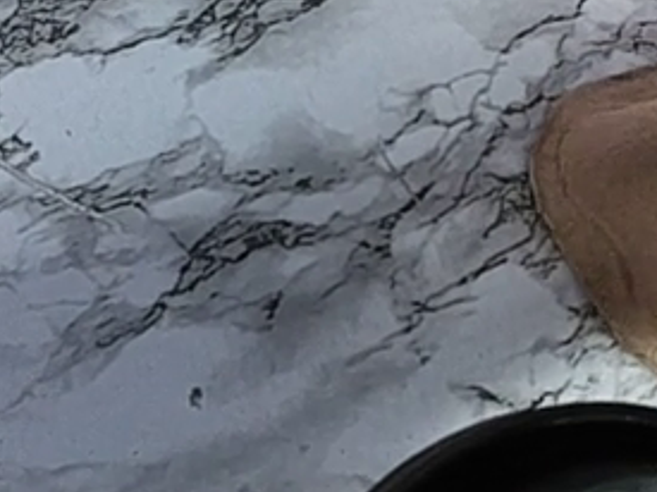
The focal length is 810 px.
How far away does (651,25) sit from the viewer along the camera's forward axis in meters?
0.265

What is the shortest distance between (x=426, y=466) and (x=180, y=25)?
0.568 feet

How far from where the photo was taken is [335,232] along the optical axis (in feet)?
0.740

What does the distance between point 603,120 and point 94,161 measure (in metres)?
0.146

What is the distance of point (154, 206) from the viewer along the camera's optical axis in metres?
0.220

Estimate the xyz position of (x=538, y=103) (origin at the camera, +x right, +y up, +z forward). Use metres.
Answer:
(0.066, 0.045, 0.248)

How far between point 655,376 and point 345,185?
0.110m

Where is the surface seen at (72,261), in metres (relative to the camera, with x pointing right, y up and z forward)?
(-0.069, -0.004, 0.212)

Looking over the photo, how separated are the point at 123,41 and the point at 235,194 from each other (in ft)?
0.194

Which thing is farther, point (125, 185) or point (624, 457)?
point (125, 185)

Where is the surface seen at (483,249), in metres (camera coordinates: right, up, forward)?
(0.045, -0.001, 0.231)

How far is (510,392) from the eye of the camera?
0.220 m

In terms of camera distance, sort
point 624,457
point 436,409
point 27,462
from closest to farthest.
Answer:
point 624,457
point 27,462
point 436,409

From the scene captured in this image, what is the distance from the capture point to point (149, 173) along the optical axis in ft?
0.728

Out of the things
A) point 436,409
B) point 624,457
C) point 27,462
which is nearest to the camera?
point 624,457

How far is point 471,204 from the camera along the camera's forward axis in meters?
0.234

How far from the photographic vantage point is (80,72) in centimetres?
22.7

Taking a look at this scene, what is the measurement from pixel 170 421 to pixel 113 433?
16 mm

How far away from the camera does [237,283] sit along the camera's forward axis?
21.7cm

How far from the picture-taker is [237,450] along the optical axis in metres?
0.205

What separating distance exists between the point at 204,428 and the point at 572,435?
12.1 centimetres
